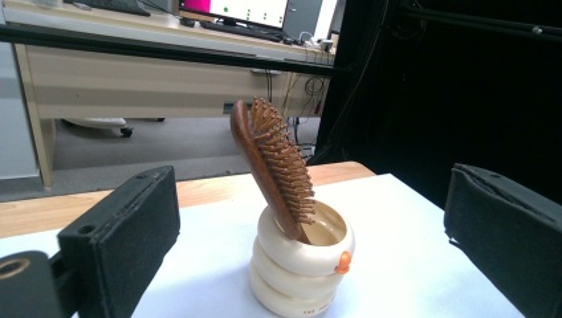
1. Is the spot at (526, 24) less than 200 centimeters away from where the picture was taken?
yes
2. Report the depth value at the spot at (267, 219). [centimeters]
Roughly 28.8 centimeters.
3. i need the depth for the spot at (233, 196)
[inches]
That's 19.1 inches.
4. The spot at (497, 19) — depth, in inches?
Maybe 41.4 inches.
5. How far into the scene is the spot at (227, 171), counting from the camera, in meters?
That's 1.691 meters.
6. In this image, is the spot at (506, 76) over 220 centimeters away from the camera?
no
